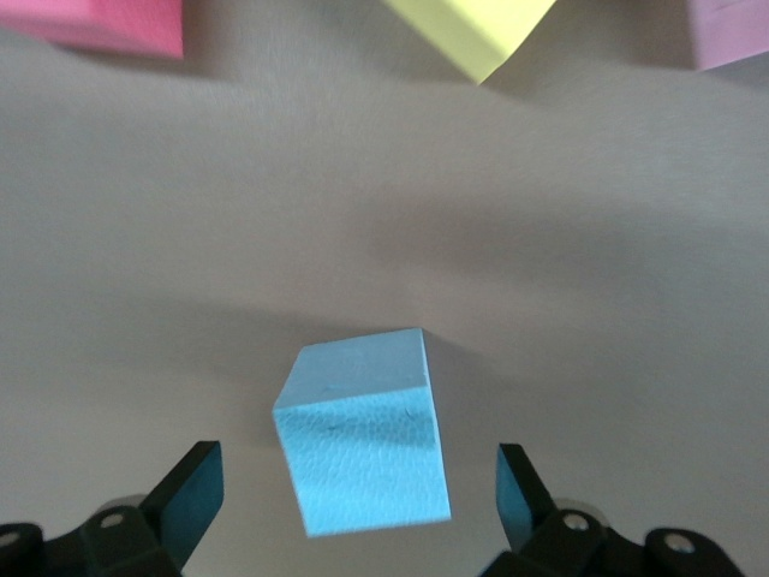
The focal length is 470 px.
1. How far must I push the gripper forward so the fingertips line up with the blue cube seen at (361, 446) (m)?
0.013 meters
